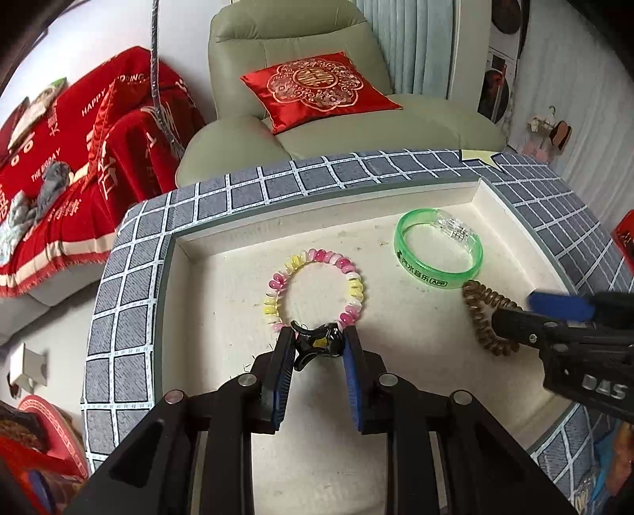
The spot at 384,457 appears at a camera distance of 100mm.
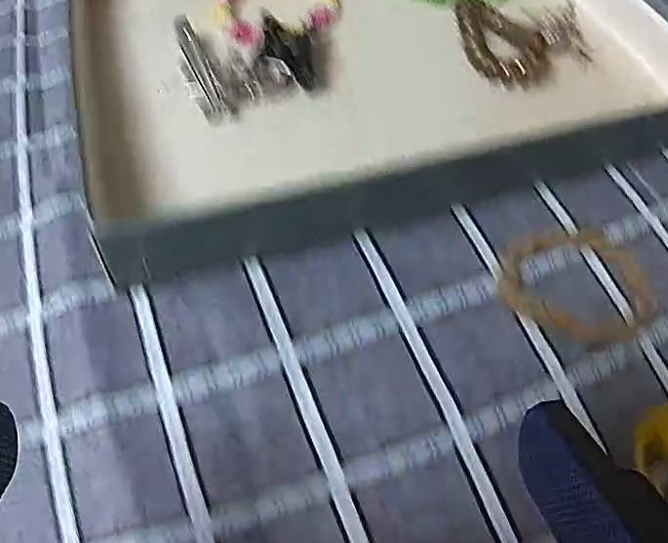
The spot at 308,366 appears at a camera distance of 182mm.
